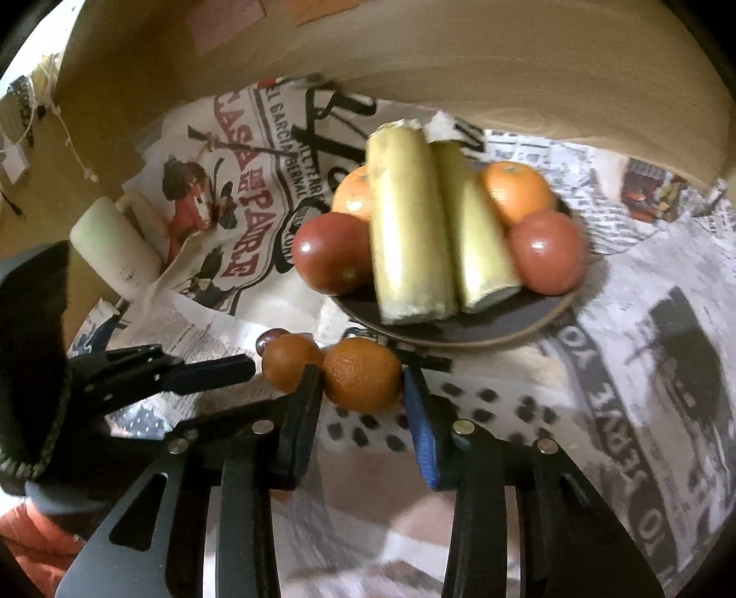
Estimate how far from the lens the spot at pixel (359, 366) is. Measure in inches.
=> About 4.3 in
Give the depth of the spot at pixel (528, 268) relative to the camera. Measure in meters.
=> About 0.125 m
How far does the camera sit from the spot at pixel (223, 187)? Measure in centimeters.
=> About 28.6 cm
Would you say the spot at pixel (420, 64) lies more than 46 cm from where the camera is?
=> Nope
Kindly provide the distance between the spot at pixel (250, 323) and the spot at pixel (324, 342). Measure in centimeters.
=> About 6.6 cm
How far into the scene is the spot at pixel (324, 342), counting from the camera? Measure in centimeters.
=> About 17.6 cm
